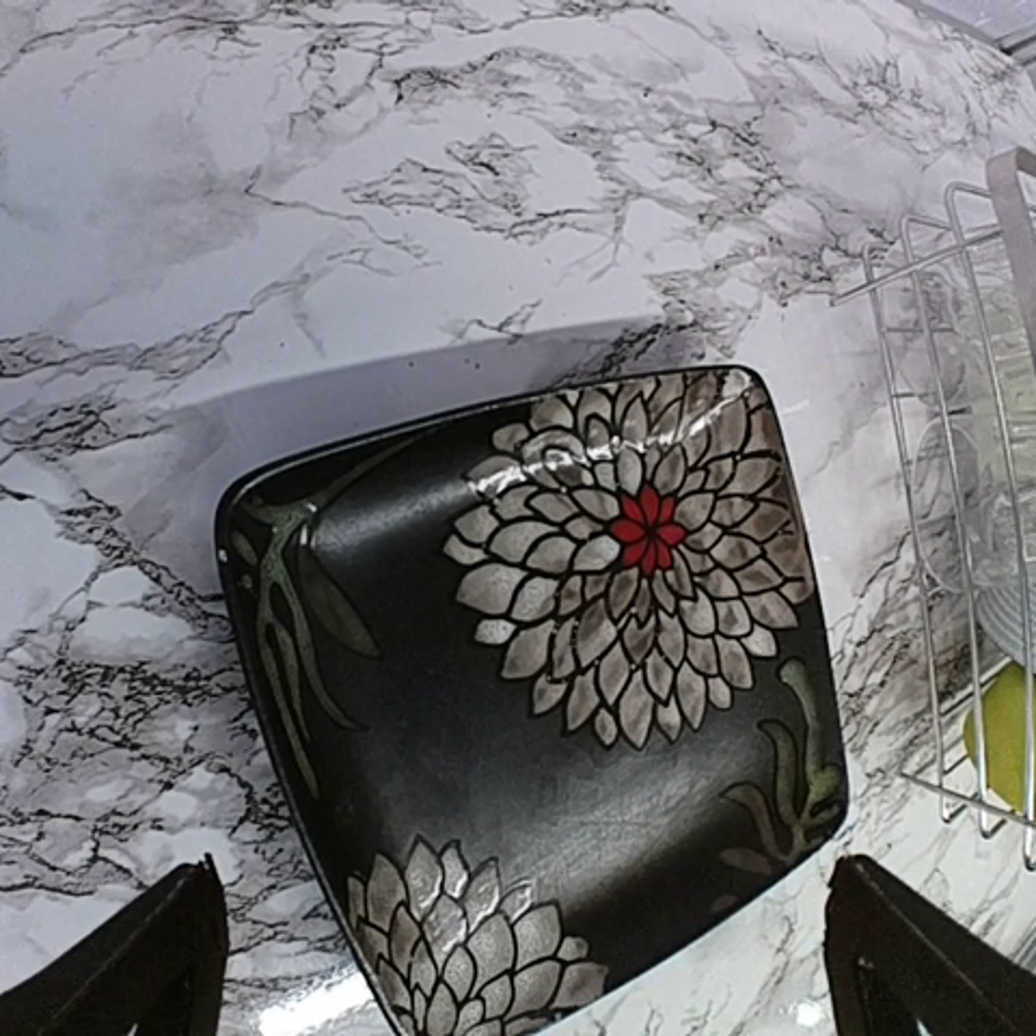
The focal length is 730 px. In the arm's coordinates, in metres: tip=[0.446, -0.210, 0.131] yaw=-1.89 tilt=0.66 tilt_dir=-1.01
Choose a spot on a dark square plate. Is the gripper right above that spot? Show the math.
Dark square plate: pixel (529, 624)
Where the gripper would land: (352, 760)
Gap right in the image ≈ 0.057 m
Gap up in the image ≈ 0.036 m
Image right, in the arm's axes = (cos(yaw), sin(yaw)) = (cos(-1.89), sin(-1.89)) = (-0.314, -0.949)
Image up, in the arm's axes = (-sin(yaw), cos(yaw)) = (0.949, -0.314)
Move = gap right × image right + gap up × image up = 0.057 × (-0.314, -0.949) + 0.036 × (0.949, -0.314) = (0.016, -0.065) m
Goal = tip + move = (0.446, -0.210) + (0.016, -0.065) = (0.462, -0.275) m
Distance to move = √(0.016² + (-0.065)²) = 0.067 m
Lined up (within 0.02 m)? 0.067 ≥ 0.02, so no
